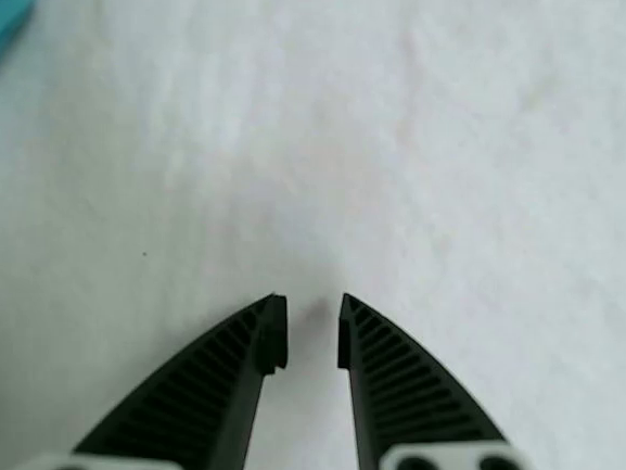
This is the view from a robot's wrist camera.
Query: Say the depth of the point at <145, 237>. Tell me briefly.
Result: Somewhere near 5.4 inches.
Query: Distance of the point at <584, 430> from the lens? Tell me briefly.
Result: Somewhere near 5.0 inches.
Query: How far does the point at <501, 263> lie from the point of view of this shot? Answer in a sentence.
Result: The depth is 5.0 inches.
